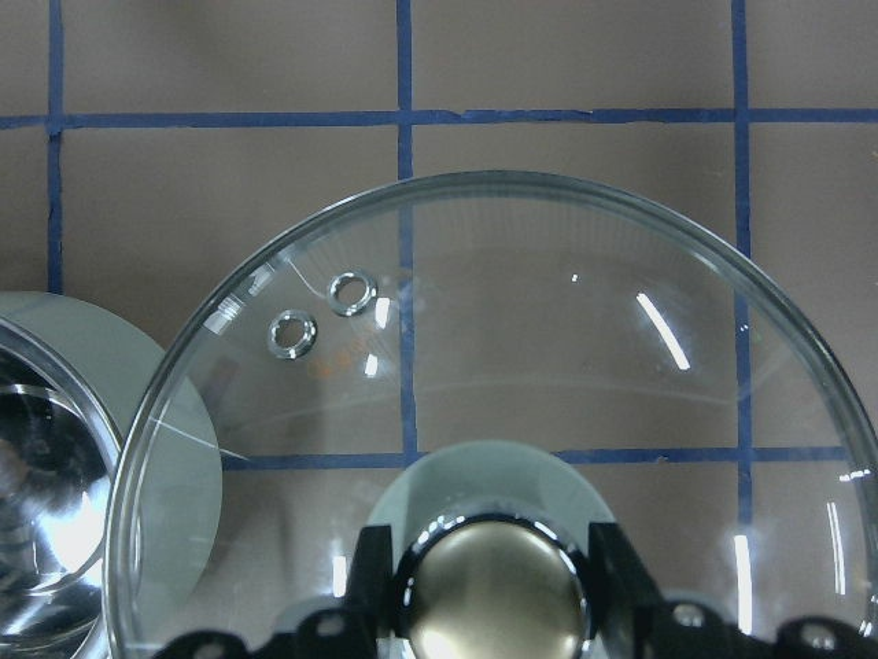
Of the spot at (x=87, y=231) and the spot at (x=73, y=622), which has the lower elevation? It's the spot at (x=87, y=231).
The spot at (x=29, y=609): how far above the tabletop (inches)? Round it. It's 2 inches up.
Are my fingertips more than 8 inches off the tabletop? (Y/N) Y
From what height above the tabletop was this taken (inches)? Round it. It's 17 inches up.
